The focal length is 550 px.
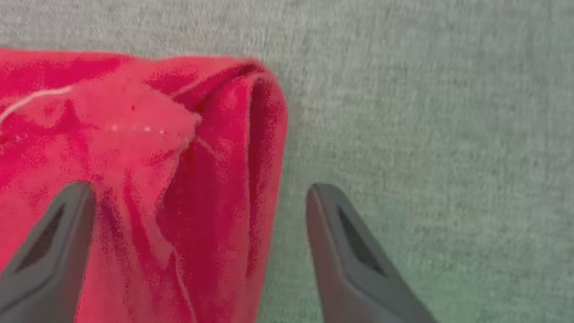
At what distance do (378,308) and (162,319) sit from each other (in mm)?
54

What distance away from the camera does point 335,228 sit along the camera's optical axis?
0.101 meters

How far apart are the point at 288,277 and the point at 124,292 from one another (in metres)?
0.040

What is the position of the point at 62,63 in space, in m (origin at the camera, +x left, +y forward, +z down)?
(0.061, 0.142, -0.027)

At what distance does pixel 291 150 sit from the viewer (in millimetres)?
142

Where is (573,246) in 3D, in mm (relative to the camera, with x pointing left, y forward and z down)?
(-62, 133, 19)

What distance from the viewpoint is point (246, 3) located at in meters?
0.157

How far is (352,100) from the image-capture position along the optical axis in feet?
0.478

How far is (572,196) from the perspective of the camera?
136 millimetres

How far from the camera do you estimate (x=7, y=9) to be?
16.3 cm

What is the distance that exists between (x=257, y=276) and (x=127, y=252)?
32 mm

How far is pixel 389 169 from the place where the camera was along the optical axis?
0.458 feet

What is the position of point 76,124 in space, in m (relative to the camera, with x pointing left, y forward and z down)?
(0.050, 0.123, -0.009)

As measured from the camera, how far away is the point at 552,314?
0.129 m

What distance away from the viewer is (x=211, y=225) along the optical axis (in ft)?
0.398

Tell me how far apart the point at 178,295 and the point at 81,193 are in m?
0.035

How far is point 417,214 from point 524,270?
0.99 inches
